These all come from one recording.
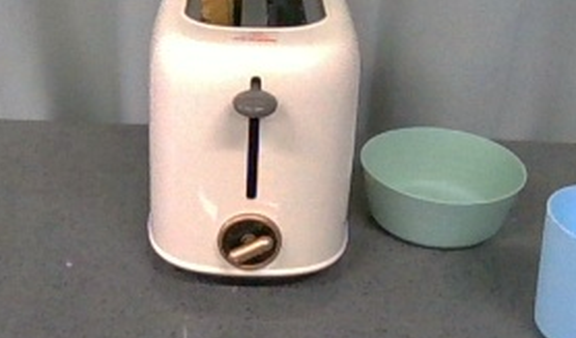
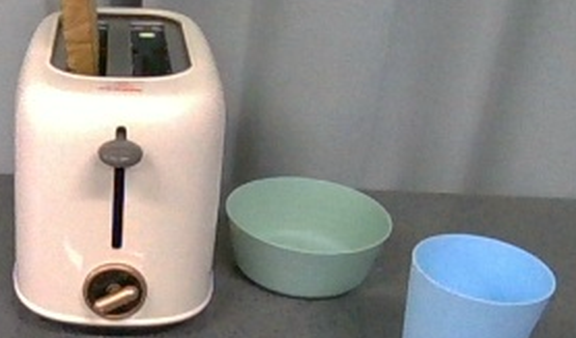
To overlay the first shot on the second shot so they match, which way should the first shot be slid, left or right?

left

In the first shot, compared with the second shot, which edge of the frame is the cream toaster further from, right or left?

left

